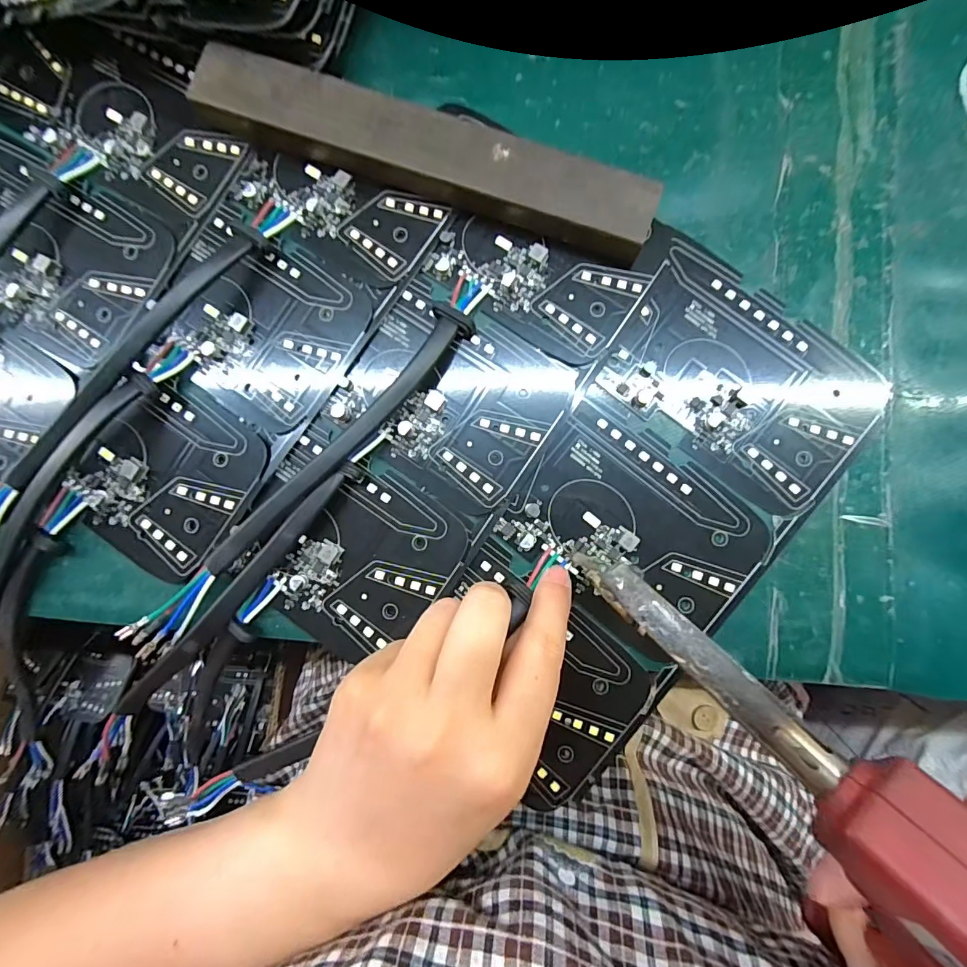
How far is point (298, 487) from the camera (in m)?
0.194
